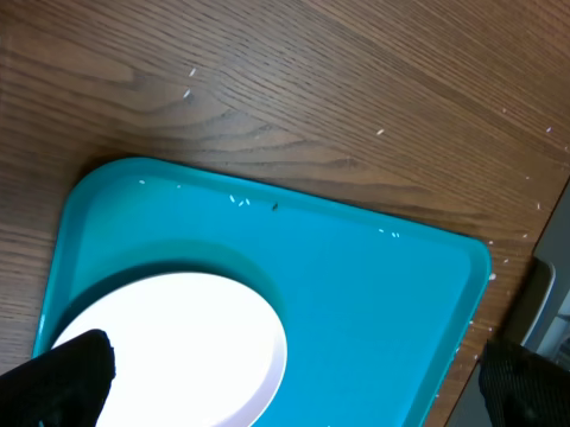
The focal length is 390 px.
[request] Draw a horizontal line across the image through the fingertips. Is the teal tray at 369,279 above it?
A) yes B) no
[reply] A
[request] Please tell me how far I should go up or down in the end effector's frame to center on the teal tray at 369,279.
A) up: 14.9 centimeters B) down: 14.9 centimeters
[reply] B
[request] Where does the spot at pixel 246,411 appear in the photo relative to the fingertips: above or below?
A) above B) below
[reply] B
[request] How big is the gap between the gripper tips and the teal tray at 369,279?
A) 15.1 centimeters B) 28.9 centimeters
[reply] B
